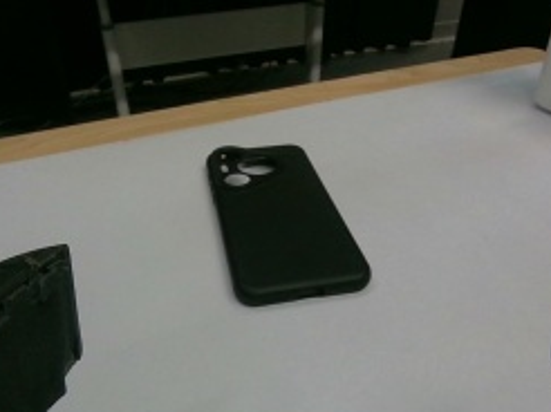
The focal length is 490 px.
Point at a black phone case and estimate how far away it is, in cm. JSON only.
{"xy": [283, 222], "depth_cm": 30.5}
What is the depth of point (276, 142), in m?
0.411
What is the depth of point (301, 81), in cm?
216.1
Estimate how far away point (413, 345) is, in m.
0.242
